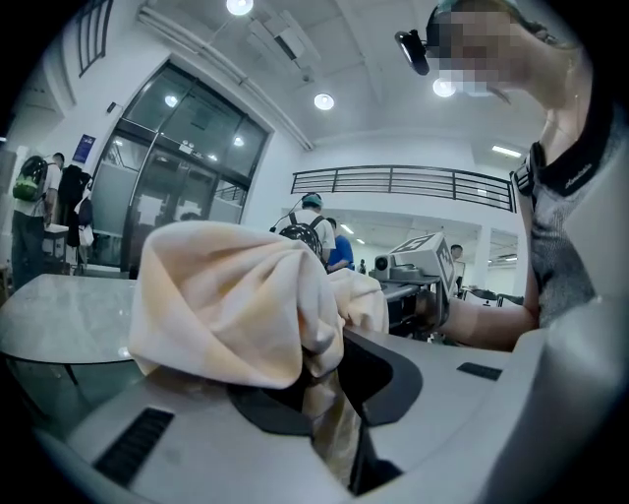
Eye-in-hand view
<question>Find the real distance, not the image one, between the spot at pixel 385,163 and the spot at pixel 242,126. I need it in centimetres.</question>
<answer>387 cm.</answer>
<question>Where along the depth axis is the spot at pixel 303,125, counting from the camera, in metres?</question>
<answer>3.68 m.</answer>
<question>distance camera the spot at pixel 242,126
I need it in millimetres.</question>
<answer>2991 mm.</answer>
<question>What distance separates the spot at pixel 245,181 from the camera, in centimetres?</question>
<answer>349 cm.</answer>
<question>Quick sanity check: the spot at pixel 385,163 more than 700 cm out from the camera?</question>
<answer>No.</answer>
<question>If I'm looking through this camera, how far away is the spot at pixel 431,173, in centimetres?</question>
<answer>271 cm.</answer>
